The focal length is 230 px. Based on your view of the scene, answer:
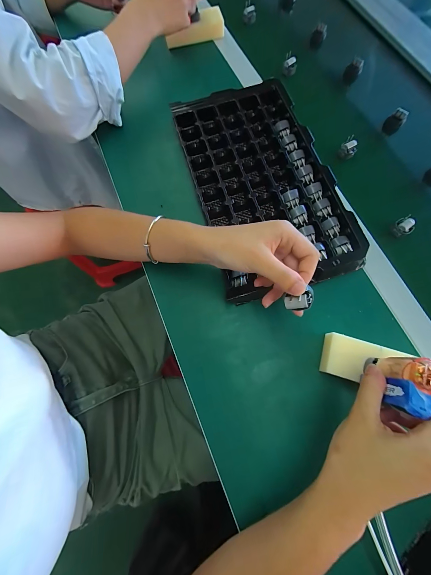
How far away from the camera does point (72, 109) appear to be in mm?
347

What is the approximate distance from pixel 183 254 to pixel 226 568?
32.5 centimetres

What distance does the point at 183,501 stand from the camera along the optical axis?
32.59 inches

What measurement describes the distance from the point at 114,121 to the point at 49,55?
0.105 meters

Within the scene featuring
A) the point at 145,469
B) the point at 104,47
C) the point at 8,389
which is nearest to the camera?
the point at 8,389

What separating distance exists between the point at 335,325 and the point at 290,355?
0.077 metres

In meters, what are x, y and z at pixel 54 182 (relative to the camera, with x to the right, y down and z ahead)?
(-0.407, -0.265, 0.592)

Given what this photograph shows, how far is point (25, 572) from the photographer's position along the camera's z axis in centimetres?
17.4

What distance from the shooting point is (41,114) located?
1.128 feet

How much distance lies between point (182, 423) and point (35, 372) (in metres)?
0.275

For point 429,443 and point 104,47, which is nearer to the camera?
point 429,443

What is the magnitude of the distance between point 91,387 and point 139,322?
0.143 m

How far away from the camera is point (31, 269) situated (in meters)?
1.074

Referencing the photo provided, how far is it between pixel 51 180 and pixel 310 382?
0.720m

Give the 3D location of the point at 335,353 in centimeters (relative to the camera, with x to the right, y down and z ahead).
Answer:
(14.9, 8.2, 28.4)

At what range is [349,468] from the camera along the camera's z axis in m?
0.198

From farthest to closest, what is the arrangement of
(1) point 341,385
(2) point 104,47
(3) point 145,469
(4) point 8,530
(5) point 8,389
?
(3) point 145,469, (2) point 104,47, (1) point 341,385, (5) point 8,389, (4) point 8,530

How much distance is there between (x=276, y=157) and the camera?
37.0 centimetres

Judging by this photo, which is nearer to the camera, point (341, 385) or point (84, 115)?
point (341, 385)

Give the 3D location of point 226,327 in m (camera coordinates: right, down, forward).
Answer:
(0.016, 0.055, 0.323)

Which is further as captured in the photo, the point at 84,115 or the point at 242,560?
the point at 84,115

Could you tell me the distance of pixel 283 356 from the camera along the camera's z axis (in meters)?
0.309

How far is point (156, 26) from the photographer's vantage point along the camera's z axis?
0.380 metres
